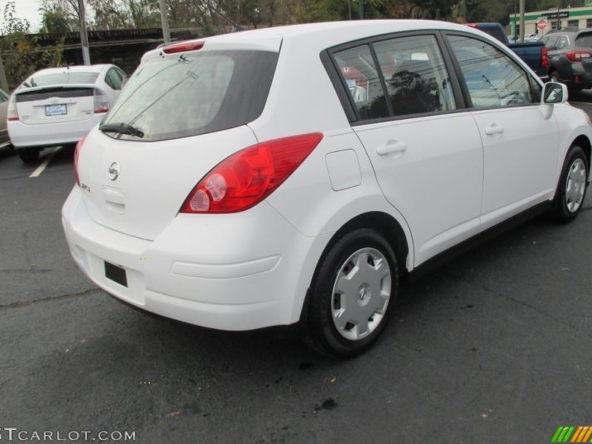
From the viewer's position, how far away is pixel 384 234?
302cm

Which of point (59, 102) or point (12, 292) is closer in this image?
point (12, 292)

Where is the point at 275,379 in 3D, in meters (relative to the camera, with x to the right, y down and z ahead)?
(-0.10, 0.79, 2.81)

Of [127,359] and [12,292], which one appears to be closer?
[127,359]

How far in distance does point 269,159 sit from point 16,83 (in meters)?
21.0

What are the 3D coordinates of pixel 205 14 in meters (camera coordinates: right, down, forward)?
(-6.30, -14.45, 38.79)

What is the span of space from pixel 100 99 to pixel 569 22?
83138 millimetres

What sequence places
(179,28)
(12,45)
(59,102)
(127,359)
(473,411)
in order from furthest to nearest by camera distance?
1. (179,28)
2. (12,45)
3. (59,102)
4. (127,359)
5. (473,411)

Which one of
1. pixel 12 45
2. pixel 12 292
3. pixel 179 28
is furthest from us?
pixel 179 28

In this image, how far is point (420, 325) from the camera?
3253 millimetres

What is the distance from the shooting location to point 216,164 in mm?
2436

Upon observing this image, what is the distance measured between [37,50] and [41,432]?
2171 centimetres

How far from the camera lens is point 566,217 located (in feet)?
15.4

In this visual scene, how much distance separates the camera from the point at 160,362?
3.01 meters

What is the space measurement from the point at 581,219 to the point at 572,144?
2.45ft

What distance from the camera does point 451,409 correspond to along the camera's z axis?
2.50 meters

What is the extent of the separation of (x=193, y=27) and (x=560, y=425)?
37.1 meters

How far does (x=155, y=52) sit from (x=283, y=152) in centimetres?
130

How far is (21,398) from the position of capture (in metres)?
2.76

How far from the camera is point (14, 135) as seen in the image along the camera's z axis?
853 centimetres

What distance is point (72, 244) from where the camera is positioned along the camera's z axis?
314cm

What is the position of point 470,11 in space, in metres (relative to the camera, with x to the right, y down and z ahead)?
(20.85, -25.13, 65.83)

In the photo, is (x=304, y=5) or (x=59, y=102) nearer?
(x=59, y=102)
